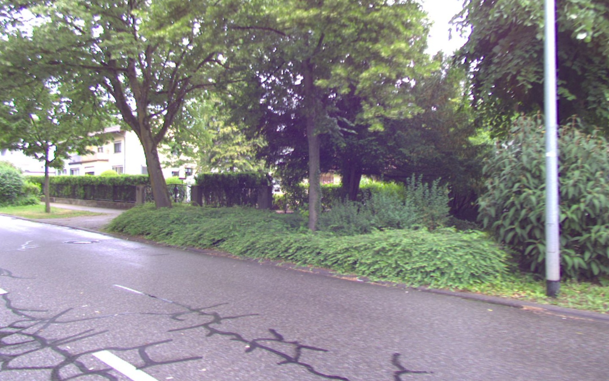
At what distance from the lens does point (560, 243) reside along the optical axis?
6.04 metres

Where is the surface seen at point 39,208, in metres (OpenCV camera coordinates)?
(-15.78, 1.03, 25.23)

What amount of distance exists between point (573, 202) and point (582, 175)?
0.47 metres

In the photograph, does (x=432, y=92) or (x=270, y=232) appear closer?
(x=270, y=232)

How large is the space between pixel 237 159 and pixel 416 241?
18778 millimetres

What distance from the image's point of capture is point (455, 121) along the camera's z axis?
13.8 metres

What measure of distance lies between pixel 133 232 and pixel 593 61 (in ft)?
41.0

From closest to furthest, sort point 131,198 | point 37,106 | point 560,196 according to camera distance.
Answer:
point 560,196 → point 37,106 → point 131,198

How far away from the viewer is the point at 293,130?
46.8 ft

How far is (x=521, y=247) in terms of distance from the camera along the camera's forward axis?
23.9 feet

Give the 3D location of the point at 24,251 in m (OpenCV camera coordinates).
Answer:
(-6.26, 1.33, 9.48)

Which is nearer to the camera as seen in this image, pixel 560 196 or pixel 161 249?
pixel 560 196

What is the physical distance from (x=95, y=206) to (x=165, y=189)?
1367cm

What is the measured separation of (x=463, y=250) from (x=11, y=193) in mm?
27533

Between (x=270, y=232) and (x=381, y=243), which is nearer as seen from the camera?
(x=381, y=243)

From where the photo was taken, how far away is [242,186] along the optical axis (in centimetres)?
1736

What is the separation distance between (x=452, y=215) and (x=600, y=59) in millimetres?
4106

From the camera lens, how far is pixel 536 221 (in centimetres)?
688

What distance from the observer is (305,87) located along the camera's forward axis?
11.5 m

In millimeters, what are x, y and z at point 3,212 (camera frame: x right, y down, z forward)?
(-16127, 1110, 22714)

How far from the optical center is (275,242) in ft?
30.3

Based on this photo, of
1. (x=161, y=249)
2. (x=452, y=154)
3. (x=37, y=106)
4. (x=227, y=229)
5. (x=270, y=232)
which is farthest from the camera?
(x=37, y=106)

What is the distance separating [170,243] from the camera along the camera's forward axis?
11.5 meters
